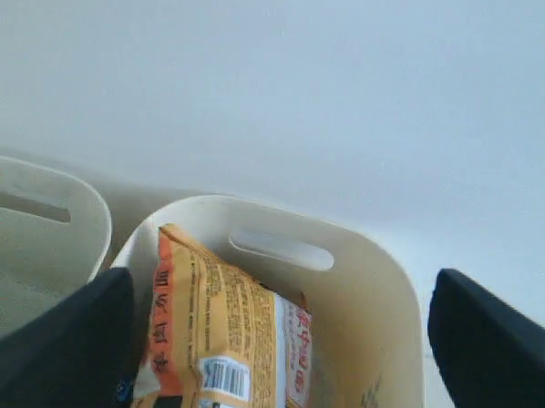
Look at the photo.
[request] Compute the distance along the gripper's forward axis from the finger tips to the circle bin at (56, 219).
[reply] Close to 0.192 meters.
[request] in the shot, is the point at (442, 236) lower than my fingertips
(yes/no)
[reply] No.
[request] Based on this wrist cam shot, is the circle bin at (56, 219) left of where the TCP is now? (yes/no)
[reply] yes
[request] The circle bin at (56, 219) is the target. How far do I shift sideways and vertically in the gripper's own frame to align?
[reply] Move 0.164 meters left and 0.069 meters down.
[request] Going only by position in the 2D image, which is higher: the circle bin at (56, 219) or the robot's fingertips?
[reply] The circle bin at (56, 219) is higher in the 2D image.
